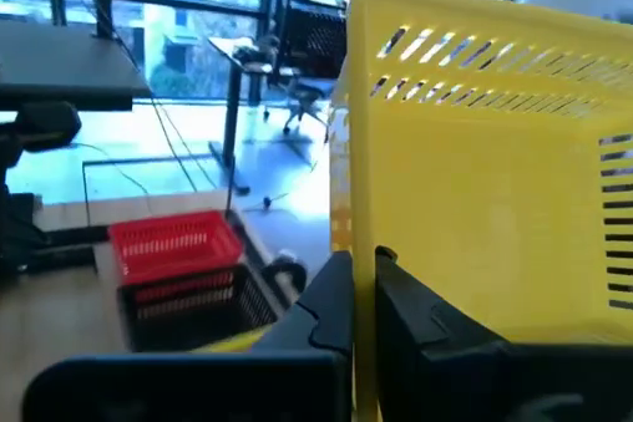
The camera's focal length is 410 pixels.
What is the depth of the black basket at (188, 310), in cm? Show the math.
Actual size ~ 17.0 cm
Edge pixels: (126, 324), (264, 297)
Apparent size = sqrt((264 - 126)**2 + (324 - 297)**2) = 141 px
Distance = focal length * actual size / apparent size = 410 * 17.0 / 141 = 49.4 cm
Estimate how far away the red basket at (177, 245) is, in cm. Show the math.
Actual size ~ 16.4 cm
Edge pixels: (115, 256), (233, 233)
Apparent size = sqrt((233 - 115)**2 + (256 - 233)**2) = 120 px
Distance = focal length * actual size / apparent size = 410 * 16.4 / 120 = 56.0 cm
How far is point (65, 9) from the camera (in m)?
3.100
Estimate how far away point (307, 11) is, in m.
2.263
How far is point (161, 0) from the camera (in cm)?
351.5
